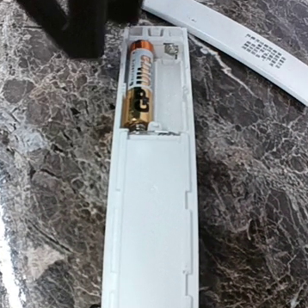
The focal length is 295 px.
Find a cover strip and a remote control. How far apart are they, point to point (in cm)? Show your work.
Cover strip: at (233, 39), depth ≈ 15.0 cm
Remote control: at (149, 219), depth ≈ 9.0 cm
Gap in the image plane ≈ 10.0 cm
Depth gap = 15.0 − 9.0 = 6.0 cm
Straight-line distance = √(gap in the image plane² + depth gap²) = √(10.0² + 6.0²) = 11.7 cm
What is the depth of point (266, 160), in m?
0.127
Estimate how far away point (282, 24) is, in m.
0.168
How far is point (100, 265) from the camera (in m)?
0.106
